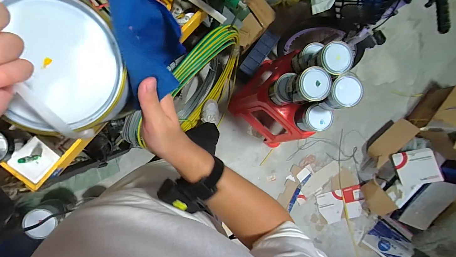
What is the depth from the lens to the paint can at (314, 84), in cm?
73.7
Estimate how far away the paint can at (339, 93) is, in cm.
74.5
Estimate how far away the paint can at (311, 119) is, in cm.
85.4
